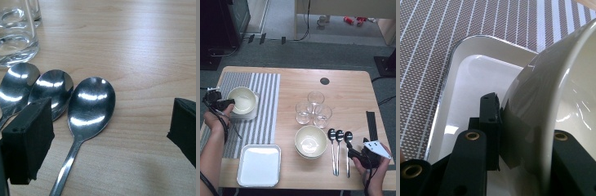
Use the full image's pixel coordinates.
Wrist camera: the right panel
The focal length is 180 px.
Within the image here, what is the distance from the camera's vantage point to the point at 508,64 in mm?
170

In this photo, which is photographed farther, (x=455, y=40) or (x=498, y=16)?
(x=498, y=16)

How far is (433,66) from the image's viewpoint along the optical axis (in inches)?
5.55

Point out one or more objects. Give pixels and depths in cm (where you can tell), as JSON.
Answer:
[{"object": "bowl", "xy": [593, 89]}, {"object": "plate", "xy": [475, 81], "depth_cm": 14.9}]

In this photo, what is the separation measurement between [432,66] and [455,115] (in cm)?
4.5

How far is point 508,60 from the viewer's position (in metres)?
0.169

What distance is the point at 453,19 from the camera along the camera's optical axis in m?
0.167

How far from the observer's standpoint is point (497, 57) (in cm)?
16.5

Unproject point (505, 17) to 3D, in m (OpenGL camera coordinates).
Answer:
(0.008, 0.089, -0.195)

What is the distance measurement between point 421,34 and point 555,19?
0.165 metres

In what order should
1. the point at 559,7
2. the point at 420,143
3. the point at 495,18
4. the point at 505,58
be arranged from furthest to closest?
the point at 559,7, the point at 495,18, the point at 505,58, the point at 420,143

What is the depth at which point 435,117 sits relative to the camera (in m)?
0.108

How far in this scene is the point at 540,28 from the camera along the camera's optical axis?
210 millimetres

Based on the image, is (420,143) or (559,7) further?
(559,7)

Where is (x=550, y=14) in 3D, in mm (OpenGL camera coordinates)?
(67, 107, -228)

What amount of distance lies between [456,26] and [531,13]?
0.328ft

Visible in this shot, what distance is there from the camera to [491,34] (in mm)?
178

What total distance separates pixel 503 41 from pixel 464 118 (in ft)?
0.247
